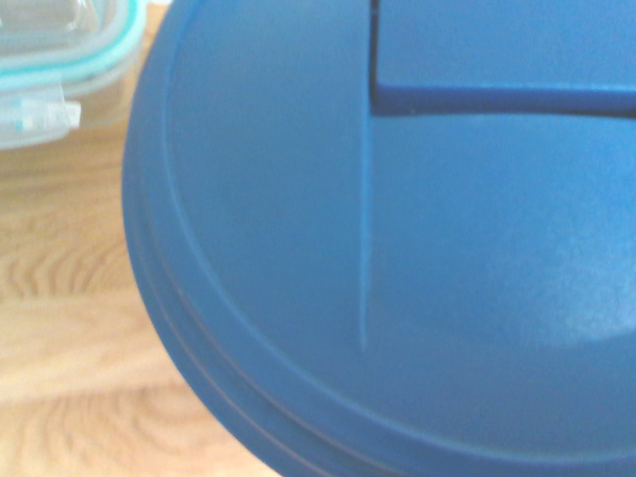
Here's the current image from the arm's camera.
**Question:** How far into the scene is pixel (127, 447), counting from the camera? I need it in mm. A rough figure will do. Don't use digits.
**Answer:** two hundred ninety-six millimetres

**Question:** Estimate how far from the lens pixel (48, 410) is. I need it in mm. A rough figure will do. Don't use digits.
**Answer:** three hundred one millimetres

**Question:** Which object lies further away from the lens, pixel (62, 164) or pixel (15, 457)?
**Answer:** pixel (62, 164)

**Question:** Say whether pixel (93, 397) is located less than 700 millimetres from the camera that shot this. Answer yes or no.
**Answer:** yes

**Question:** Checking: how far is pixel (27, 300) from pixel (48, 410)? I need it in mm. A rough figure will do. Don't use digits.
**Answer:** fifty-seven millimetres

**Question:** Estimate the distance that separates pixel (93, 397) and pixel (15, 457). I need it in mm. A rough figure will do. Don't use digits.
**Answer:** forty-one millimetres

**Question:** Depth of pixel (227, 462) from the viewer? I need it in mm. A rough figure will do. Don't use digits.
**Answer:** two hundred ninety-five millimetres

